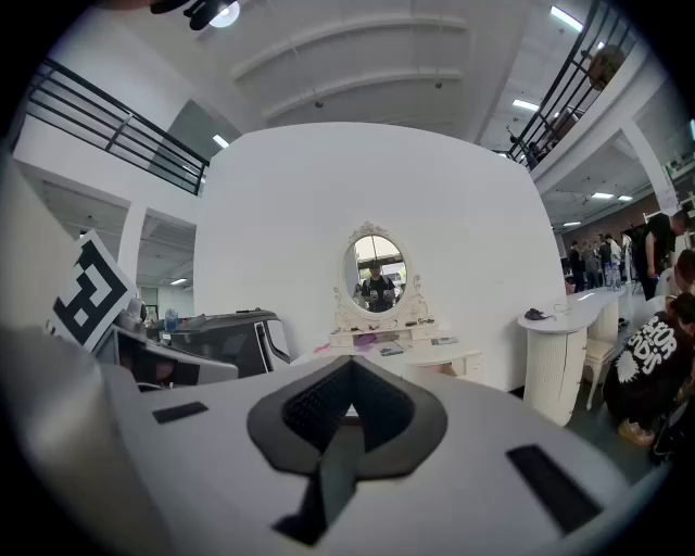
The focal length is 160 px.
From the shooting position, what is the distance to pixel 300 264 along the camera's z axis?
4.244 feet

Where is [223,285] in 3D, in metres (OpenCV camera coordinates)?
(-1.364, 0.085, 1.482)

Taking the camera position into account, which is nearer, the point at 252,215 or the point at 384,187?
the point at 384,187

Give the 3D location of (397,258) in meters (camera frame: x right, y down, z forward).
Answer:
(0.330, -0.129, 1.153)

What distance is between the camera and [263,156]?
5.051 ft

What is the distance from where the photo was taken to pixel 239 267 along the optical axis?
144.2 cm

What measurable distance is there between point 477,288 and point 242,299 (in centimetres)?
198.4

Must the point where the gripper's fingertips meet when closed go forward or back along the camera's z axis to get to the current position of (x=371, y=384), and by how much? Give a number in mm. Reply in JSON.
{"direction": "back", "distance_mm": 23}

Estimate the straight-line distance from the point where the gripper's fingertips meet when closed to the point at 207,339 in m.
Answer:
0.86

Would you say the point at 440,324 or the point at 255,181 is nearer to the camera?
the point at 440,324

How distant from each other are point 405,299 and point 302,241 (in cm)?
92.0

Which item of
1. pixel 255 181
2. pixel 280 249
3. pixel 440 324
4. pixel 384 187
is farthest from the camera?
pixel 255 181

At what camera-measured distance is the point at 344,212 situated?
125.0cm

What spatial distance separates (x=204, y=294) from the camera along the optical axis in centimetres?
155.2

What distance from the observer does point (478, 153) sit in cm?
109.0

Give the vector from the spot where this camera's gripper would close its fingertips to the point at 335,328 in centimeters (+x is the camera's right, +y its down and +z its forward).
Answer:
(-11.9, 32.9, 107.7)

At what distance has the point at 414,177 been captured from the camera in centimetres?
116.7

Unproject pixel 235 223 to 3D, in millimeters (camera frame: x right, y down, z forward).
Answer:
(-1268, -585, 1520)

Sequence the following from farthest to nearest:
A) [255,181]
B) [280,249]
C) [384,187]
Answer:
[255,181], [280,249], [384,187]

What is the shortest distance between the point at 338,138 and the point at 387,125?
1.652 feet

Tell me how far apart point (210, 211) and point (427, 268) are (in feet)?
8.49

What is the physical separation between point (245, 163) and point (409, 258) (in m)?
2.22

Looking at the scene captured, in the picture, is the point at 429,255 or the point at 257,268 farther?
the point at 257,268

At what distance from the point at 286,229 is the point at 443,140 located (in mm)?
1679

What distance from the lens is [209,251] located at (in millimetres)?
1596

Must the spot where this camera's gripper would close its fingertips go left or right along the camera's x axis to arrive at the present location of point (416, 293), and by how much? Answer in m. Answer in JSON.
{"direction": "right", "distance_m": 0.452}

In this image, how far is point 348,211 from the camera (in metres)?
1.25
